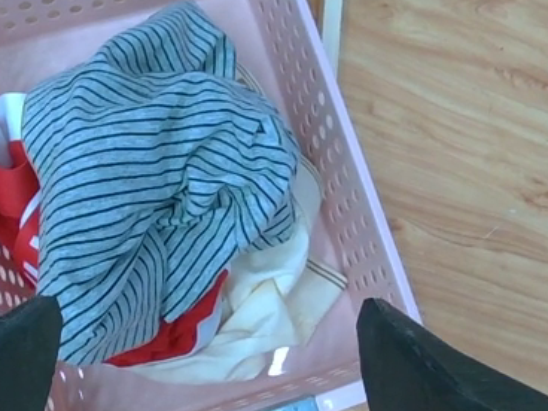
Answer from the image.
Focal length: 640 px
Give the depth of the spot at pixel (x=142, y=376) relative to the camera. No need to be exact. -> 380 mm
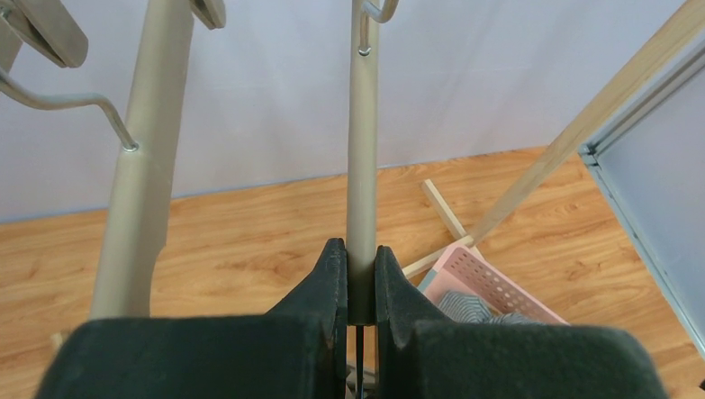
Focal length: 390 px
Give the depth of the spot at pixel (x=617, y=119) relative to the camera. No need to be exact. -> 802 mm
